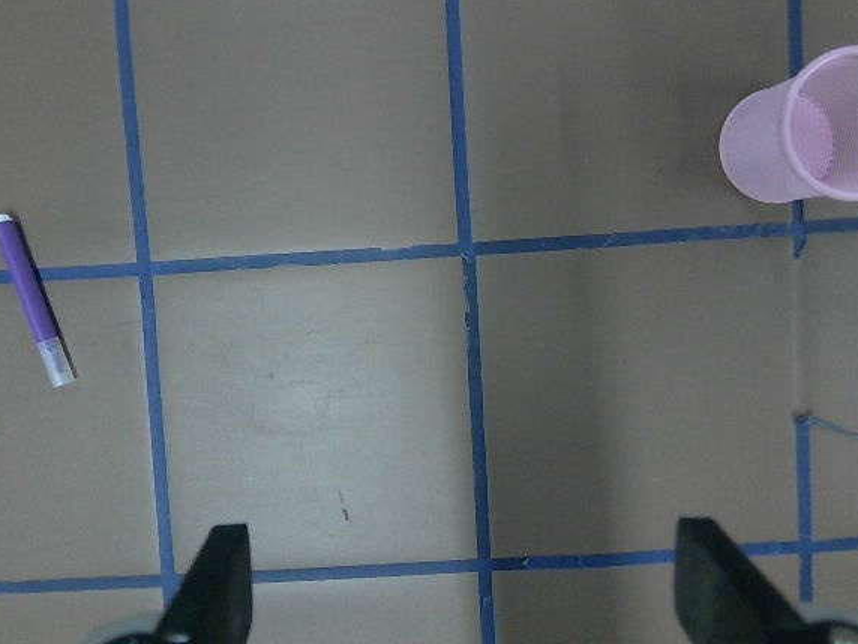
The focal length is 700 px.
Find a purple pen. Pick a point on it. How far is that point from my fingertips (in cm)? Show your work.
Where the fingertips would meet: at (458, 536), depth ≈ 16.0 cm
Purple pen: at (33, 300), depth ≈ 51.6 cm
Forward = object depth − fingertip depth = 51.6 − 16.0 = 35.6 cm
Right of the fingertips ≈ -28.7 cm
Down from the fingertips ≈ -4.7 cm
Distance = √(forward² + right² + down²) = √(35.6² + (-28.7)² + (-4.7)²) = 46.0 cm
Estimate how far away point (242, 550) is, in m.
0.138
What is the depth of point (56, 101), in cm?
51.4
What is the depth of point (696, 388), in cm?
51.6
